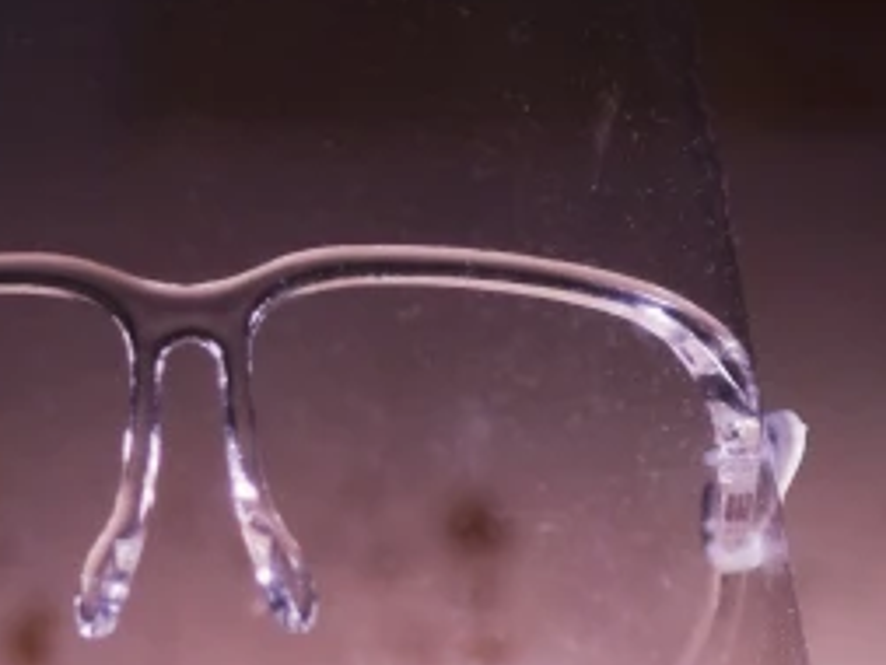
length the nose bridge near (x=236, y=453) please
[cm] 4.3 centimeters
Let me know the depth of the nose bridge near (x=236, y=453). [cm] 54.9 centimeters
